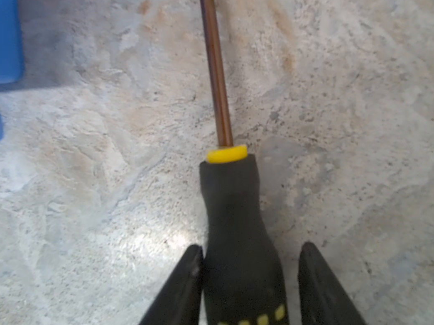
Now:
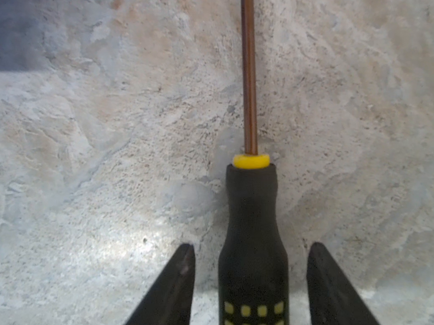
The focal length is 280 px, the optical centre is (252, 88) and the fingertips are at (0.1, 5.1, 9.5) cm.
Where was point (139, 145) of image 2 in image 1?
[176, 160]
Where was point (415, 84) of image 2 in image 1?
out of view
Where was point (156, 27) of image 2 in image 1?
[187, 29]
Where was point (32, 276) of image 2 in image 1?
[76, 298]
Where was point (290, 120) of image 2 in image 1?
[345, 125]
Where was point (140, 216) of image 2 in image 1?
[181, 237]
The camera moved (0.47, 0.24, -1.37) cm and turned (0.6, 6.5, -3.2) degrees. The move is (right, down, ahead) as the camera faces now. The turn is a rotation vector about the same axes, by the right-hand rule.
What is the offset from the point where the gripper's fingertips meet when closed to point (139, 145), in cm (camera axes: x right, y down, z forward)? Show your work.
In image 1: (176, 160)
Lens distortion: small
With the camera's turn undone = (176, 160) rotated by (-0.6, -6.5, 3.2) degrees = (136, 161)
Parallax in y = 161 − 145 = 16 px
Pixels from centre = 161 − 88 = 73 px
Depth = (focal length × move down − pixels from centre × move ahead) / parallax = (280 × 0.24 − 73 × (-1.37)) / 16 = (67.2 − (-100.01)) / 16 = 167.21 / 16 = 10.5 cm
Right of the camera = (x − centre x) × depth / focal length = (139 − 252) × 10.5 / 280 = -4.2 cm
Down from the camera = (y − centre y) × depth / focal length = (145 − 88) × 10.5 / 280 = 2.1 cm
Offset = (right, down, depth) − fingertips = (-4.2, 2.1, 10.5) − (0.1, 5.1, 9.5) = (-4.3, -3.0, 1.0) cm
Between the fingers? no
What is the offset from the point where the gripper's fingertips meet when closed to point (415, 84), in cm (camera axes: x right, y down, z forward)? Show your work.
In image 1: out of view, so can't triangulate
Depth ≈ 11.3 cm
Right of the camera = (x − centre x) × depth / focal length = (415 − 252) × 11.3 / 280 = 6.6 cm
Down from the camera = (y − centre y) × depth / focal length = (84 − 88) × 11.3 / 280 = -0.2 cm
Offset = (right, down, depth) − fingertips = (6.6, -0.2, 11.3) − (0.1, 5.1, 9.5) = (6.5, -5.3, 1.8) cm
Between the fingers? no
